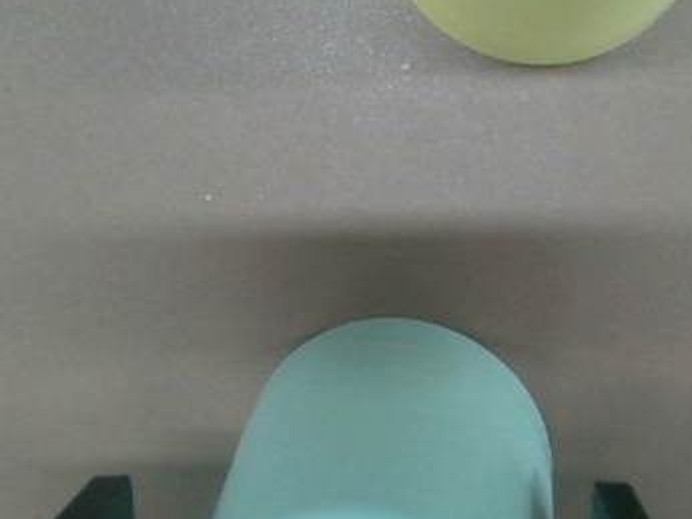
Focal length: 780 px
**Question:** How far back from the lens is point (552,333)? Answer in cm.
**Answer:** Point (552,333) sits about 18.2 centimetres away.

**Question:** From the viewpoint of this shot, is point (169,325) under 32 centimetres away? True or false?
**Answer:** True

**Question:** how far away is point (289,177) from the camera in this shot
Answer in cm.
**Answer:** Point (289,177) sits about 18.5 centimetres away.

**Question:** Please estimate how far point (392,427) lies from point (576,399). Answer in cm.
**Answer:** Just about 6.6 centimetres.

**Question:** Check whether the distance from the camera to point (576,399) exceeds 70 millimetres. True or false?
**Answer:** True

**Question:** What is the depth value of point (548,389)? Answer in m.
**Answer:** About 0.185 metres from the camera.

